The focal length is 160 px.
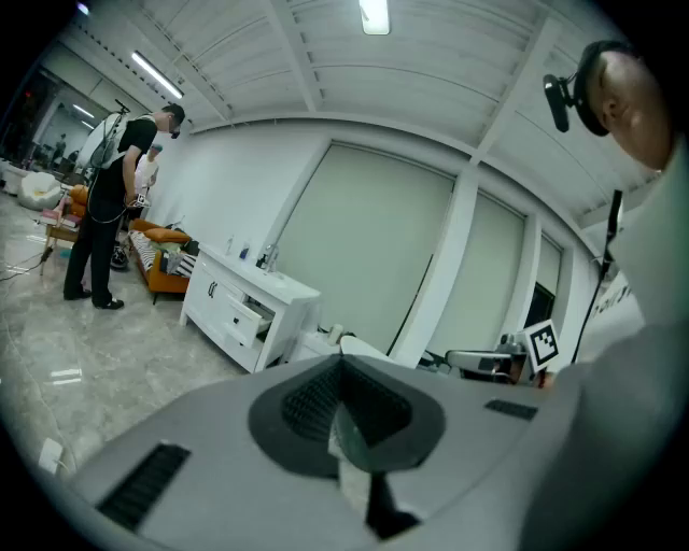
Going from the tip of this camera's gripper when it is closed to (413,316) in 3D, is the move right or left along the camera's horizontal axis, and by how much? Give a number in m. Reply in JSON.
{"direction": "right", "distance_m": 0.579}

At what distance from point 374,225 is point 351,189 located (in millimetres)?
481

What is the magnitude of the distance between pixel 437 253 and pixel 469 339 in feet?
2.89

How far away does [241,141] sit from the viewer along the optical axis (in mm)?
1855

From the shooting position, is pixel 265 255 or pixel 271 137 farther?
pixel 271 137

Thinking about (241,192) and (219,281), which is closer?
(219,281)

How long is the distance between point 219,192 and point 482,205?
3.26m

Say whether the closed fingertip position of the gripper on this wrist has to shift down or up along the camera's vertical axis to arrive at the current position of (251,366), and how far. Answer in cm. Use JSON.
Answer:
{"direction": "down", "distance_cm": 55.5}

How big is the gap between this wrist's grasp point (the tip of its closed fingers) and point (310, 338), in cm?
133.9

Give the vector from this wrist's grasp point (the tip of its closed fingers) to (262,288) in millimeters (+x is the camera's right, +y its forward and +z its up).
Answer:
(-498, 818, -24)

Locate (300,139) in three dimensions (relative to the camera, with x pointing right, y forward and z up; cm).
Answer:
(-51.7, 162.9, 169.7)

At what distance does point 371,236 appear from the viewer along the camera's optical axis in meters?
1.54

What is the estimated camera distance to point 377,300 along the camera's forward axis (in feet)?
4.86

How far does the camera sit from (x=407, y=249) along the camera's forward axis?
1.47 meters

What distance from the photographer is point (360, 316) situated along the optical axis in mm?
1494

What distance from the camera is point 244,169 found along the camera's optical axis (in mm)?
1733

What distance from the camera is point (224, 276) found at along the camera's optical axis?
40.44 inches

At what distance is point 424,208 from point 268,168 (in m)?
1.84

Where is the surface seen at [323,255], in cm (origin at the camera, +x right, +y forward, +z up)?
(-19.2, 160.4, 20.6)

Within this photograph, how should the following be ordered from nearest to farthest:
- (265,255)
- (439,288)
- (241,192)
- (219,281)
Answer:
1. (219,281)
2. (439,288)
3. (265,255)
4. (241,192)

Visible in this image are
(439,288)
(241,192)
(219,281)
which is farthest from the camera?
(241,192)

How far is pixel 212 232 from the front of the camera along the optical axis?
1.70 metres

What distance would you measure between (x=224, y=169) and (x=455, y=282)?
3.27 metres

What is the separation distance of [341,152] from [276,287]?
1784 millimetres

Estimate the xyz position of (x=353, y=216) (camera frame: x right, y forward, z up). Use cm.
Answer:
(11.1, 158.8, 60.3)

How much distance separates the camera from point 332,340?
54.32 inches
